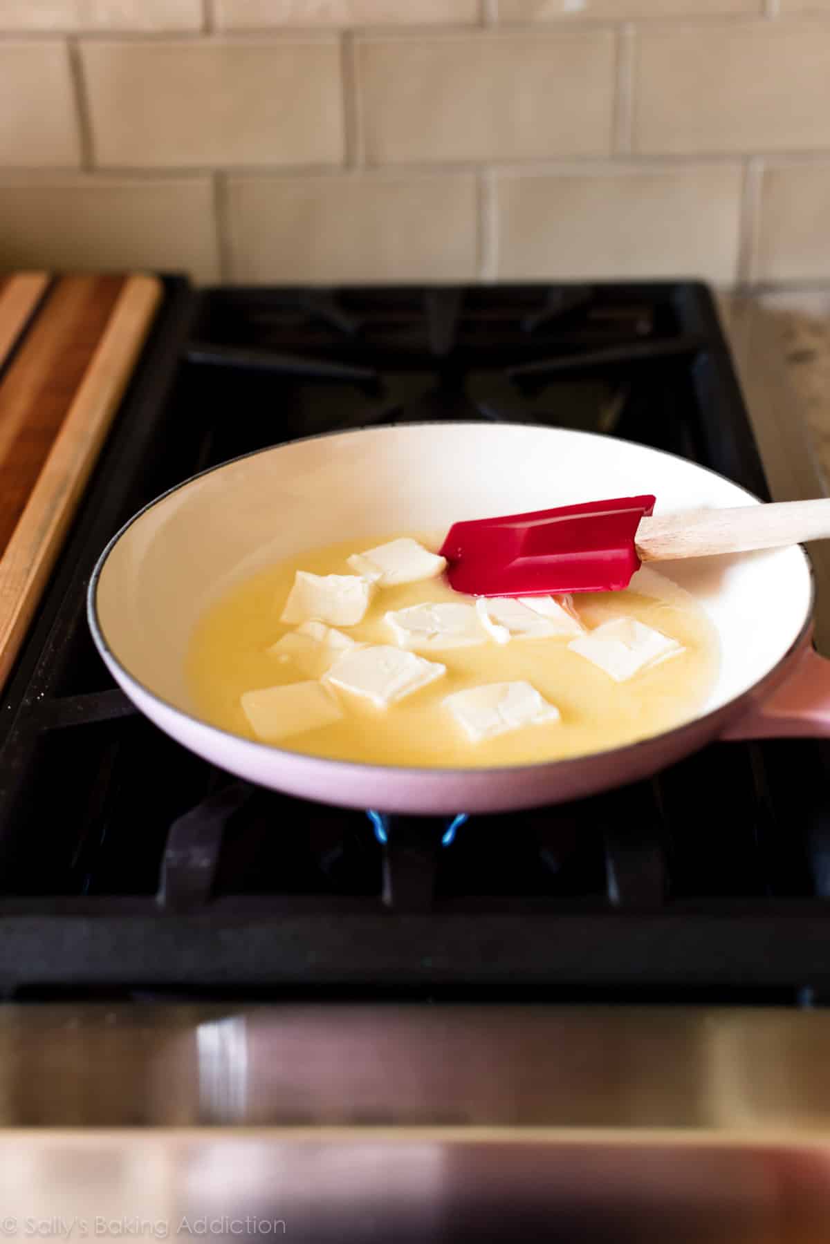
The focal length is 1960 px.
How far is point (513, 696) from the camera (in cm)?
65.9
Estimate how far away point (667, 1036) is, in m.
0.582
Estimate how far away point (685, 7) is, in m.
0.961
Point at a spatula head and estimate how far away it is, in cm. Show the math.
Position in the image: (548, 549)
Opposite edges: (448, 564), (635, 534)
Size in pixels = √((635 - 448)² + (564 - 534)²) = 189 px
True size ≈ 7.0 cm
Depth = focal length × true size / size in pixels = 1960 × 7.0 / 189 = 72.6 cm
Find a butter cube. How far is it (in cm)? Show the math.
Position in the image: (382, 673)
Opposite edges: (328, 673), (445, 673)
Size in pixels = 445 - 328 = 117 px
True size ≈ 4.0 cm
Depth = focal length × true size / size in pixels = 1960 × 4.0 / 117 = 67.0 cm
